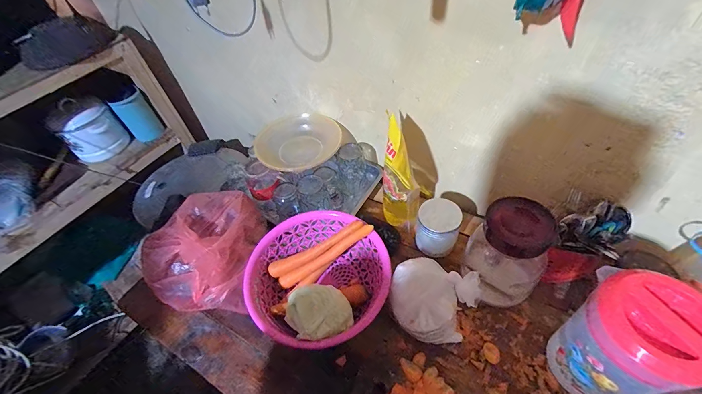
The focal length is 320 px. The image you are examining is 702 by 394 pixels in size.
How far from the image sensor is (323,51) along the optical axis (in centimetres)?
75.0

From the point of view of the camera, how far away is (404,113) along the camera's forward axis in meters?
0.720

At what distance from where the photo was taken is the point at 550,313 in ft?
1.958

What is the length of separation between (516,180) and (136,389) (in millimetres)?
1719

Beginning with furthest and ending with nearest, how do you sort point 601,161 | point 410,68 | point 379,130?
point 379,130 → point 410,68 → point 601,161

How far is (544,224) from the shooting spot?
1.609 feet

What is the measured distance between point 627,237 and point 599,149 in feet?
0.558

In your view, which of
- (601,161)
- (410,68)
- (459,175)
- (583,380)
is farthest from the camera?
(459,175)

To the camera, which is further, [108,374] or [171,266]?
[108,374]

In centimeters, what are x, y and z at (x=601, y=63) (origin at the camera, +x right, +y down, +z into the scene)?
(35.9, -19.2, 45.8)

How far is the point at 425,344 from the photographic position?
58.0 centimetres

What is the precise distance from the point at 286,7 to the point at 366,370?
78.6cm

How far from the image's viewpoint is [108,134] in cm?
112.1

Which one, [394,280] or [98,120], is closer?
[394,280]

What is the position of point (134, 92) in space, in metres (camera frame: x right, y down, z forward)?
(-0.805, -0.391, 1.187)

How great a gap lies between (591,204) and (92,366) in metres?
1.818

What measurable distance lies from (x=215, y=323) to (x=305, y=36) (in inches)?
26.22

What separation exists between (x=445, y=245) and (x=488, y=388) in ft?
0.856

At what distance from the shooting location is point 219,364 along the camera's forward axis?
1.951ft

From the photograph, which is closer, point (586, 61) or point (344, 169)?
point (586, 61)

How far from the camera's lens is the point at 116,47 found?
1079 millimetres

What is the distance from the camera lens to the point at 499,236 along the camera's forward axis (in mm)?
519

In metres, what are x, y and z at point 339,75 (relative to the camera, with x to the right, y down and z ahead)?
(-0.028, -0.296, 0.772)
